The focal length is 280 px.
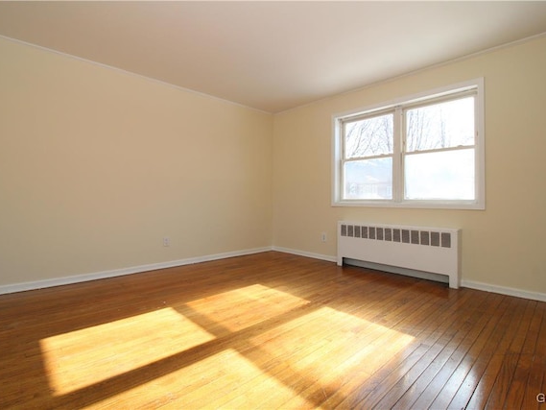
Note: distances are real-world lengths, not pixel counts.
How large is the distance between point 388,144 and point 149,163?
342 cm

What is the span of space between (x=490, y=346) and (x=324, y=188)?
10.1ft

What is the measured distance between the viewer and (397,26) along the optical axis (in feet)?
8.89

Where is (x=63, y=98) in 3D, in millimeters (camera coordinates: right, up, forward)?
(-2420, 1231, 3151)

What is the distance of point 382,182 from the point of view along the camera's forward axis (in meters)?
4.16

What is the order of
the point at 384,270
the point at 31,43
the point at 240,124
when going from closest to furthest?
1. the point at 31,43
2. the point at 384,270
3. the point at 240,124

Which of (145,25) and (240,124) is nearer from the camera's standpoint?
(145,25)

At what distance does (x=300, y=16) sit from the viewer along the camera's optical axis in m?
2.55

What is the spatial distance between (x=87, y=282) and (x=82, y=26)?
275cm

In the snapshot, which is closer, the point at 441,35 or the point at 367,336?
the point at 367,336

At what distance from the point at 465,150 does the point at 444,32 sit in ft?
4.41

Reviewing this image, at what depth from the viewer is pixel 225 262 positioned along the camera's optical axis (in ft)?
14.6

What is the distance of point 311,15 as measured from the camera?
254 cm

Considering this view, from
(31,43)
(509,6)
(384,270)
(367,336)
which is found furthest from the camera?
(384,270)

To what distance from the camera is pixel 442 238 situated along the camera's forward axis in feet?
11.0

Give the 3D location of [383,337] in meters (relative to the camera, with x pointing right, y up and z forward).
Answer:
(0.79, -0.96, 2.05)

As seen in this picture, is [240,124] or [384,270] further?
[240,124]

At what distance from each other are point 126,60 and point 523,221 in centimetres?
477

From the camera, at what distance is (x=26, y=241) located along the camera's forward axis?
115 inches

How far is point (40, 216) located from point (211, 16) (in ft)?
9.08

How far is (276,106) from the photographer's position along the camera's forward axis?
509 centimetres

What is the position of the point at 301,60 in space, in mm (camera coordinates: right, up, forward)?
(340, 1731, 3379)

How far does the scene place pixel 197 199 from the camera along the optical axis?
4.40 m
